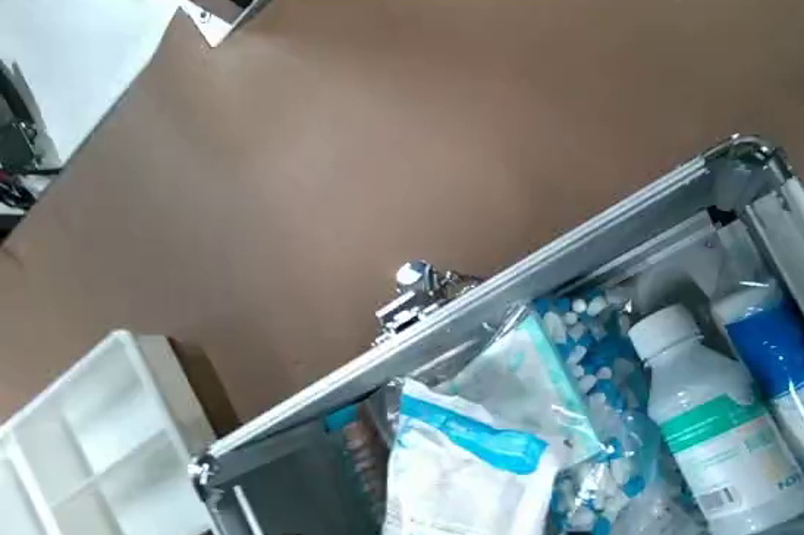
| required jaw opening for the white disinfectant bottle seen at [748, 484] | 1.6 inches |
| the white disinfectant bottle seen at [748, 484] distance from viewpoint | 8.7 inches |
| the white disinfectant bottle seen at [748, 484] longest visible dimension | 3.8 inches |
